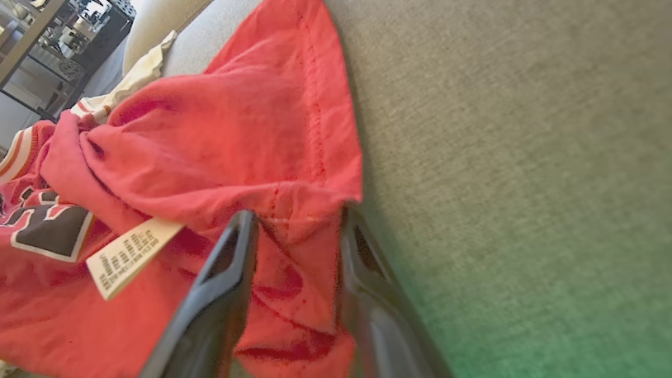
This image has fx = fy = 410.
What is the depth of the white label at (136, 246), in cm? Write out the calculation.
True span: about 2.7 cm
Endpoints: (95, 281), (167, 220)
Apparent span = sqrt((167 - 95)^2 + (281 - 220)^2) = 94 px
Depth = focal length * true span / apparent span = 410 * 2.7 / 94 = 11.8 cm
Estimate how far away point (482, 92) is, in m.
0.11
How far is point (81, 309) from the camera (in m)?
0.17
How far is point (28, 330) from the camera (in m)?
0.18
